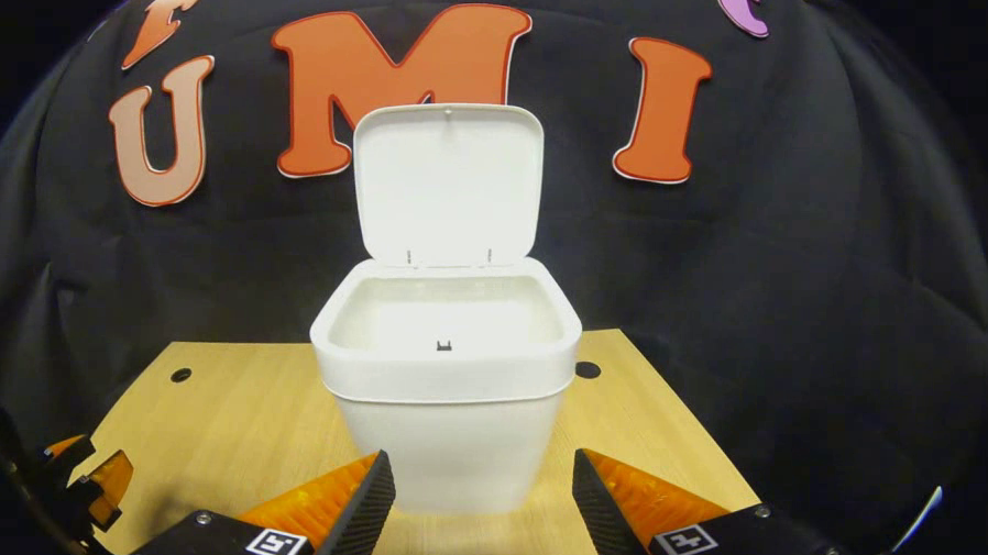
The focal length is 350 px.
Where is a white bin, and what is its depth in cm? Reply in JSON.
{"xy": [448, 330], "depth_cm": 43.5}
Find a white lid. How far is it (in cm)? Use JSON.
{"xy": [448, 157], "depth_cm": 32.1}
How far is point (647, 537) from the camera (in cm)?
7.1
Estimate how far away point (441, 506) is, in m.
0.331
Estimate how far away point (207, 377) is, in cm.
53.9
